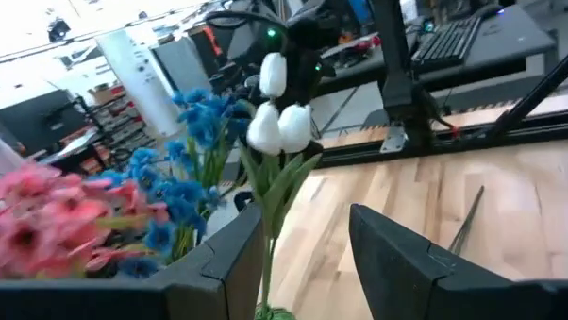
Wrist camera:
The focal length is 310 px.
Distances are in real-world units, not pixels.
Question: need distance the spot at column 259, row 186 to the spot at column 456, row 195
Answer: 38.2 centimeters

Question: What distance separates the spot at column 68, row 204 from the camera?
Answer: 17.8 centimeters

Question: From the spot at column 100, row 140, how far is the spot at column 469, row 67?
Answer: 315.4 centimeters

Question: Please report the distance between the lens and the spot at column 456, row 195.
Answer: 51.8 centimeters

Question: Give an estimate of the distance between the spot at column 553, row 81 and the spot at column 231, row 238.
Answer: 62.8 centimeters

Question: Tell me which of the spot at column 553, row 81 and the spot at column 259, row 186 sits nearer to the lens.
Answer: the spot at column 259, row 186

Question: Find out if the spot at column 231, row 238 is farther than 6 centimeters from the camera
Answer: yes

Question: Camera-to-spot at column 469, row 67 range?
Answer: 82.6 centimeters

